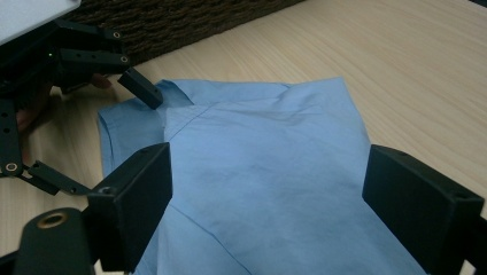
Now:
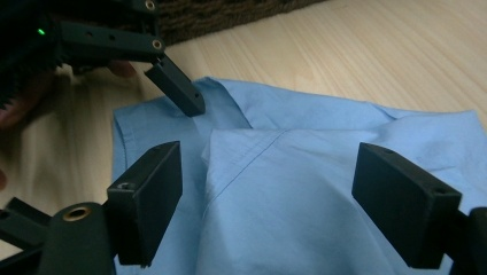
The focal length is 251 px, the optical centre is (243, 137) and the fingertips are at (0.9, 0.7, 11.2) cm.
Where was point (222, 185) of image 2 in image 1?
[173, 133]
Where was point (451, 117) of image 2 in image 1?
[325, 81]
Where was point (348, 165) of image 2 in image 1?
[259, 115]
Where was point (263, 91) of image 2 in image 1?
[203, 84]
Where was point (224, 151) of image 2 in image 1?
[175, 117]
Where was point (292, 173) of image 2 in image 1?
[218, 122]
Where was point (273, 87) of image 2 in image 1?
[211, 81]
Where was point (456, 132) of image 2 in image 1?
[326, 88]
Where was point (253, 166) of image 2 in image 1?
[193, 121]
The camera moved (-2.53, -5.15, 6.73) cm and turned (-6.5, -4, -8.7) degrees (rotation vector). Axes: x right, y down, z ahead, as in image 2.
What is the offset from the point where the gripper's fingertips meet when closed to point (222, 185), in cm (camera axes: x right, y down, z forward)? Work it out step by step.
Same point in image 1: (173, 133)
Lens distortion: small
Corrected for the turn = (173, 133) rotated by (6.5, 4, 8.7) degrees = (194, 96)
Disparity in y = 96 − 185 = -89 px
Pixels from centre = 96 − 137 = -41 px
Depth = (focal length × move down − pixels from centre × move ahead) ÷ disparity = (251 × (-5.15) − (-41) × 6.73) ÷ (-89) = (-1292.65 − (-275.93)) ÷ (-89) = -1016.72 ÷ (-89) = 11.4 cm
Right of the camera = (x − centre x) × depth ÷ focal length = (222 − 243) × 11.4 ÷ 251 = -1.0 cm
Down from the camera = (y − centre y) × depth ÷ focal length = (185 − 137) × 11.4 ÷ 251 = 2.2 cm
From the fingertips = (right, down, depth) − fingertips = (-1.0, 2.2, 11.4) − (0.9, 0.7, 11.2) = (-1.9, 1.5, 0.2) cm
Between the fingers? maybe
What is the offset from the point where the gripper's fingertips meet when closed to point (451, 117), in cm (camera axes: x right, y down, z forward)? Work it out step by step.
Same point in image 1: (325, 81)
Lens distortion: small
Corrected for the turn = (325, 81) rotated by (6.5, 4, 8.7) degrees = (358, 64)
Disparity in x = 358 − 451 = -93 px
Pixels from centre = 358 − 243 = 115 px
Depth = (focal length × move right − pixels from centre × move ahead) ÷ disparity = (251 × (-2.53) − 115 × 6.73) ÷ (-93) = (-635.03 − 773.95) ÷ (-93) = -1408.98 ÷ (-93) = 15.2 cm
Right of the camera ≈ 12.8 cm
Down from the camera ≈ -1.2 cm
From the fingertips = (right, down, depth) − fingertips = (12.8, -1.2, 15.2) − (0.9, 0.7, 11.2) = (11.9, -1.9, 4.0) cm
Between the fingers? no
